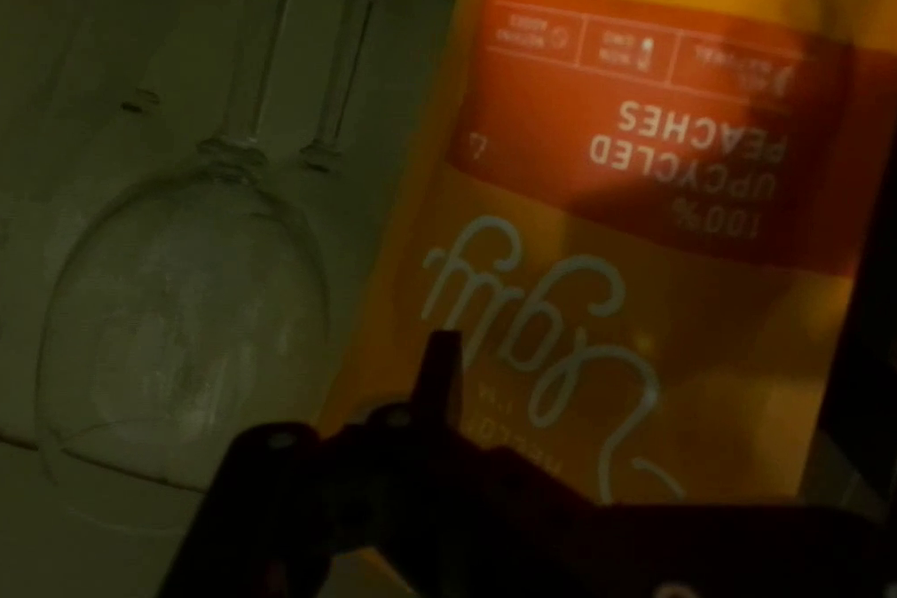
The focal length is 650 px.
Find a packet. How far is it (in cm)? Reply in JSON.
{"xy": [626, 234], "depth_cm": 13.5}
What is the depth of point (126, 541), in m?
0.28
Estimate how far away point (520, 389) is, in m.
0.17
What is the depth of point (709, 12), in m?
0.12
